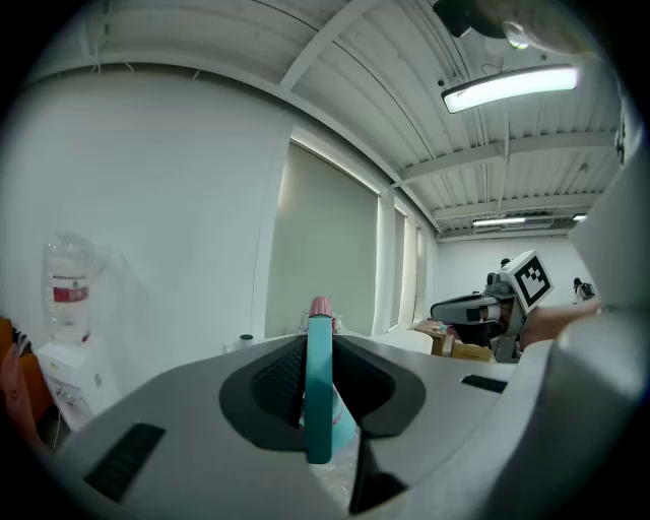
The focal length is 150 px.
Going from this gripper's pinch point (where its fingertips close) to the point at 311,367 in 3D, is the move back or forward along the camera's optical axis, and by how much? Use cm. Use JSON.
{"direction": "back", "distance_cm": 2.3}

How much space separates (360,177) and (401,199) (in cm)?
97.3

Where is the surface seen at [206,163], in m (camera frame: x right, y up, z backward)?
(-0.689, 0.579, -0.684)

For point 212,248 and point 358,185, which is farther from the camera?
point 358,185

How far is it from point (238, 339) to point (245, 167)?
3.599 feet

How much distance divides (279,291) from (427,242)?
3.581 metres

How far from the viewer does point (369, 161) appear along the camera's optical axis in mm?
1737

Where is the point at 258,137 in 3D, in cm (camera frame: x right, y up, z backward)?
(-46.5, 88.5, -87.6)

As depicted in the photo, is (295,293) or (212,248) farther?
(295,293)

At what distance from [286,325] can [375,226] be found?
1.686 metres

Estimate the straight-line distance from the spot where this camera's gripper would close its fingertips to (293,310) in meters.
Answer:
1.203

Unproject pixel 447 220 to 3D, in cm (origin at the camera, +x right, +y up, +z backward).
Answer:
(331.6, 106.9, -337.9)

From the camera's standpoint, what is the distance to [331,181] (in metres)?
1.515

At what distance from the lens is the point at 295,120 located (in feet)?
3.467

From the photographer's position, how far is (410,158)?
170.1cm

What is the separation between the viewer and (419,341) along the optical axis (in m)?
1.552

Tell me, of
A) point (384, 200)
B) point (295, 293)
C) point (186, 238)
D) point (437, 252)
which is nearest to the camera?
point (186, 238)

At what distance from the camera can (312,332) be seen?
0.322 ft

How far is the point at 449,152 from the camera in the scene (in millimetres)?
1387

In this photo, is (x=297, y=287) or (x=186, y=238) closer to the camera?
(x=186, y=238)

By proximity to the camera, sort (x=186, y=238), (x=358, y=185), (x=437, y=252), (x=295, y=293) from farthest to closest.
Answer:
(x=437, y=252) > (x=358, y=185) > (x=295, y=293) > (x=186, y=238)

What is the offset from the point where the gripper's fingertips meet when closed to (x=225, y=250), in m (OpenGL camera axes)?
(-0.565, 0.113, -0.681)

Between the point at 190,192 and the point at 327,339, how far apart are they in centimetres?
101.3

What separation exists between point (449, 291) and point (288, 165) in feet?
16.462

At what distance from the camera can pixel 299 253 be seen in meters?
1.269

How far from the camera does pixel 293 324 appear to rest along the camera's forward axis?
122.4 cm

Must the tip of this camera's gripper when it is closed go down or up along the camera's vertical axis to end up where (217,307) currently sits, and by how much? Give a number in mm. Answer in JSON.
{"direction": "down", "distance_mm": 211}
